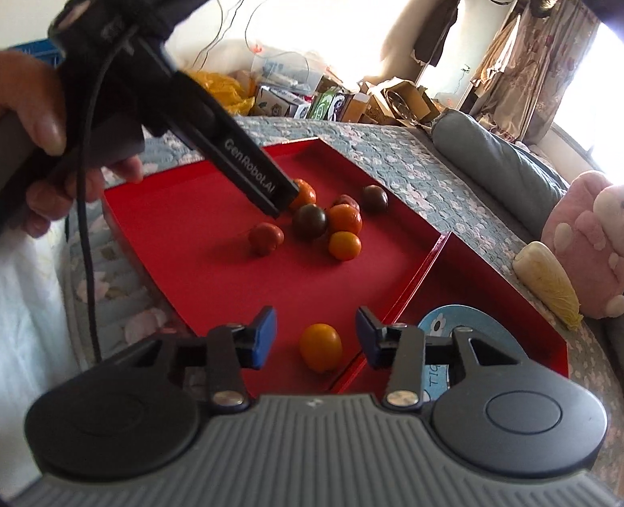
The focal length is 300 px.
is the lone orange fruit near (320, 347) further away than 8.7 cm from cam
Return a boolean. True
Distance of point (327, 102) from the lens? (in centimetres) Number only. 142.4
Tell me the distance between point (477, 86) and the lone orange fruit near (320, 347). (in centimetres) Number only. 216.7
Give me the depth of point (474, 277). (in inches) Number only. 12.8
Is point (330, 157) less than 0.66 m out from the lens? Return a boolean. True
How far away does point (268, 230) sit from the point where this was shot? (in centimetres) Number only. 26.4
